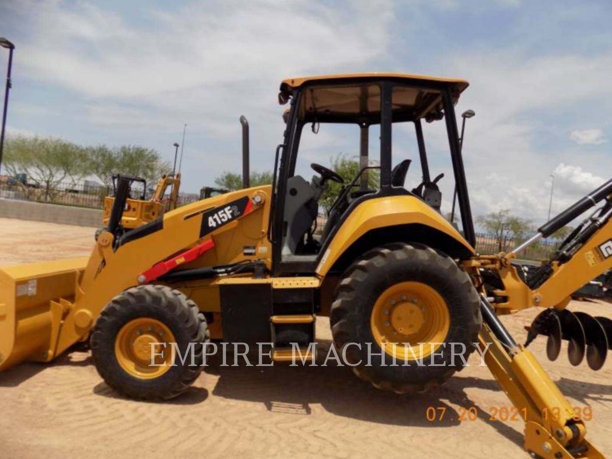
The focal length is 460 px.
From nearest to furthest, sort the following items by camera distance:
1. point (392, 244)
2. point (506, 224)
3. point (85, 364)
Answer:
point (392, 244) < point (85, 364) < point (506, 224)

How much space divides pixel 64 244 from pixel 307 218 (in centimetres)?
1148

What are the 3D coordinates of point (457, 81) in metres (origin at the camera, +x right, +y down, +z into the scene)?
(1.27, -1.24, 3.86)

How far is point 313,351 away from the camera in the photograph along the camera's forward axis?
369 centimetres

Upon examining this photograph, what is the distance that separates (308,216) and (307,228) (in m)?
0.12

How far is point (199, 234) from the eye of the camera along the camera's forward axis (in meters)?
4.14

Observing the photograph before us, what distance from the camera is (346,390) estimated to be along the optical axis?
13.9 ft

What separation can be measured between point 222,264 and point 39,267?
1.81 m

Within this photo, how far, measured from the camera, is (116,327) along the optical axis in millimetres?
3761

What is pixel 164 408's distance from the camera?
11.9 ft

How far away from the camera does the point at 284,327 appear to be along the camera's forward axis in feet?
12.3

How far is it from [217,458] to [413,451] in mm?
1339

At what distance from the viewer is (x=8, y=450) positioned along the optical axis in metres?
2.84

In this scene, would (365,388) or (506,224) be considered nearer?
(365,388)

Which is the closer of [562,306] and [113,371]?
[113,371]

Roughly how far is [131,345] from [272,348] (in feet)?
3.92

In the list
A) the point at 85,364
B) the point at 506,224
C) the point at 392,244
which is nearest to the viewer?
the point at 392,244

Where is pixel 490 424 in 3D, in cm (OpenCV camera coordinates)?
(149, 158, 370)

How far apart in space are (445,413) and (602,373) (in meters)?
2.71

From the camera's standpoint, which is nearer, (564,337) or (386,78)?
(386,78)

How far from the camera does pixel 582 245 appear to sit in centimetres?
442

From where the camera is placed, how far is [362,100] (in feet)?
14.4

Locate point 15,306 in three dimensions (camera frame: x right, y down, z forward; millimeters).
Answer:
(-2421, 639, 3829)
